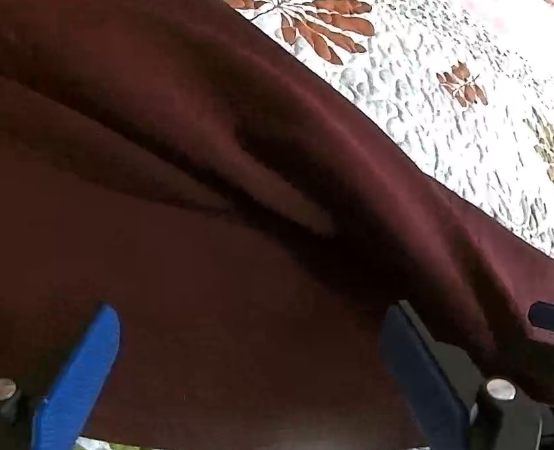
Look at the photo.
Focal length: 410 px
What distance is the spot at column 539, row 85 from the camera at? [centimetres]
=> The camera is 51.7 centimetres from the spot at column 539, row 85.
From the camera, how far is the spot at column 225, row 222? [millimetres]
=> Approximately 202 millimetres.
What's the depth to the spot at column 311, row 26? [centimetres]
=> Roughly 32.4 centimetres.
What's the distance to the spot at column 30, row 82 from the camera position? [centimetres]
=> 17.4 centimetres.
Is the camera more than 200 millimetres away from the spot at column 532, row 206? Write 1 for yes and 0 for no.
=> 1
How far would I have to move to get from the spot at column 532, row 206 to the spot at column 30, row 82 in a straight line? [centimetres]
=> Just about 42.6 centimetres.
